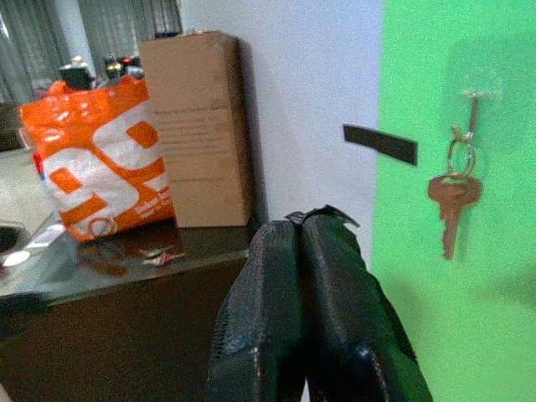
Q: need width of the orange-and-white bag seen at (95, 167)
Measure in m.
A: 0.281 m
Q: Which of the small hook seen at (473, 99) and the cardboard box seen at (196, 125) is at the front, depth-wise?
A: the small hook
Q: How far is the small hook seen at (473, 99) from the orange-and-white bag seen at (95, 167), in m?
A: 0.734 m
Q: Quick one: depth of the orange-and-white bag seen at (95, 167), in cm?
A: 73.5 cm
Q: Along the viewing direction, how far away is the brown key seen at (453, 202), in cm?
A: 20.1 cm
